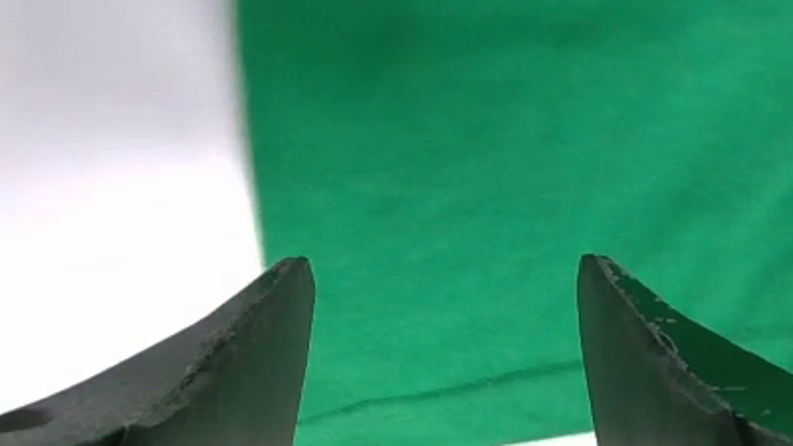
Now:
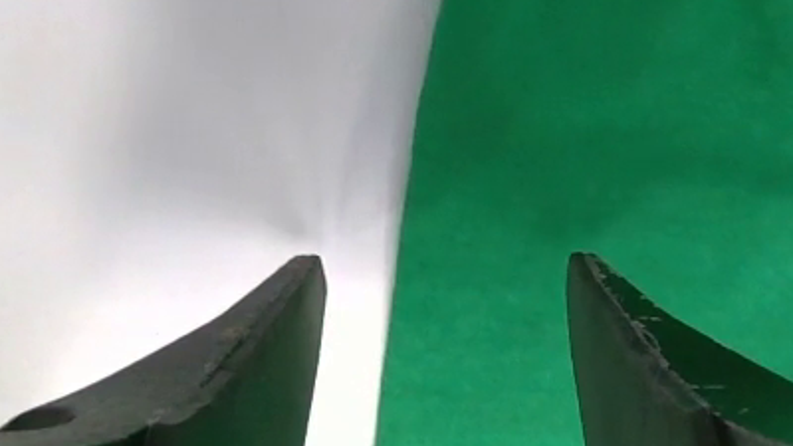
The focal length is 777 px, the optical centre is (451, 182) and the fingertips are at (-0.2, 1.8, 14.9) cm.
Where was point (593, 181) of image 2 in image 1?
[414, 60]
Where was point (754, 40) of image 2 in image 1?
out of view
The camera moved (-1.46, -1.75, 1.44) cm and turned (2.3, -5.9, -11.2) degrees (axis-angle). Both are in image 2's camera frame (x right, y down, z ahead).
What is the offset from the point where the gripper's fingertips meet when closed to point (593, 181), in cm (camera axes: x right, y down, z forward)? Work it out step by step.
Match in image 1: (414, 60)
Lens distortion: small
With the camera's turn undone = (414, 60) rotated by (-2.3, 5.9, 11.2) degrees = (515, 94)
Parallax in y = 94 - 181 = -87 px
Pixels from centre = 94 - 182 = -88 px
Depth = (focal length * move down - pixels from centre * move ahead) / parallax = (777 * (-1.75) - (-88) * 1.44) / (-87) = (-1359.75 - (-126.72)) / (-87) = -1233.03 / (-87) = 14.2 cm
Right of the camera = (x - centre x) * depth / focal length = (593 - 451) * 14.2 / 777 = 2.6 cm
Down from the camera = (y - centre y) * depth / focal length = (181 - 182) * 14.2 / 777 = 0.0 cm
From the fingertips = (right, down, depth) - fingertips = (2.6, 0.0, 14.2) - (-0.2, 1.8, 14.9) = (2.8, -1.8, -0.7) cm
Between the fingers? maybe
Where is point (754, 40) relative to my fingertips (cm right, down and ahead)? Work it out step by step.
Match in image 1: out of view, so can't triangulate
Depth ≈ 13.8 cm
Right of the camera = (x - centre x) * depth / focal length = (754 - 451) * 13.8 / 777 = 5.4 cm
Down from the camera = (y - centre y) * depth / focal length = (40 - 182) * 13.8 / 777 = -2.5 cm
From the fingertips = (right, down, depth) - fingertips = (5.4, -2.5, 13.8) - (-0.2, 1.8, 14.9) = (5.6, -4.3, -1.1) cm
Between the fingers? no
